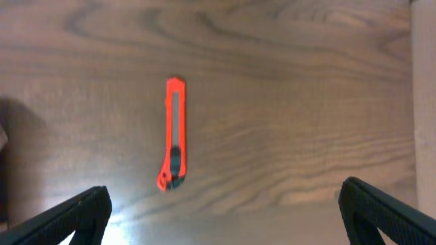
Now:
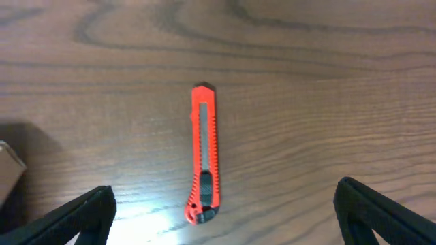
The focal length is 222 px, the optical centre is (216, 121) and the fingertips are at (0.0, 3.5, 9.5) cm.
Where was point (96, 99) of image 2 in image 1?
[82, 82]
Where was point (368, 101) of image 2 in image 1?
[299, 98]
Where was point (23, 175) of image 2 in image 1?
[5, 146]
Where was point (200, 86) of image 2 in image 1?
[174, 78]
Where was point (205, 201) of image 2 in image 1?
[174, 171]
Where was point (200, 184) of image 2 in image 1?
[170, 157]
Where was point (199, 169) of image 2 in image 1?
[170, 145]
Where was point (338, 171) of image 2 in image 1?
[277, 149]
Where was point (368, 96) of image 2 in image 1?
[299, 95]
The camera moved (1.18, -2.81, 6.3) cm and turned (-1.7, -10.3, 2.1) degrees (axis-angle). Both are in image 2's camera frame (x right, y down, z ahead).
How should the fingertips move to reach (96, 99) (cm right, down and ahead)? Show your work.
In image 1: (82, 82)
Lens distortion: small
With the camera's turn undone = (82, 82) rotated by (1.7, 10.3, -2.1) degrees = (130, 83)
Shift in x = 130 - 96 = 34 px
Pixels from centre = 130 - 216 = -86 px
Depth = (focal length * move right - pixels from centre * move ahead) / shift = (222 * 1.18 - (-86) * 6.3) / 34 = (261.96 - (-541.8)) / 34 = 803.76 / 34 = 23.6 cm
Right of the camera = (x - centre x) * depth / focal length = (96 - 216) * 23.6 / 222 = -12.8 cm
Down from the camera = (y - centre y) * depth / focal length = (99 - 121) * 23.6 / 222 = -2.3 cm
Offset = (right, down, depth) - fingertips = (-12.8, -2.3, 23.6) - (0.0, 3.5, 9.5) = (-12.8, -5.8, 14.1) cm
Between the fingers? no
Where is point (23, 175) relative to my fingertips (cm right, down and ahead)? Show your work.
In image 1: (5, 146)
Lens distortion: small
With the camera's turn undone = (5, 146) rotated by (1.7, 10.3, -2.1) degrees = (72, 142)
Shift in x = 72 - 23 = 49 px
Pixels from centre = 72 - 216 = -144 px
Depth = (focal length * move right - pixels from centre * move ahead) / shift = (222 * 1.18 - (-144) * 6.3) / 49 = (261.96 - (-907.2)) / 49 = 1169.16 / 49 = 23.9 cm
Right of the camera ~ -21.0 cm
Down from the camera ~ 5.9 cm
Offset = (right, down, depth) - fingertips = (-21.0, 5.9, 23.9) - (0.0, 3.5, 9.5) = (-21.0, 2.4, 14.4) cm
Between the fingers? no
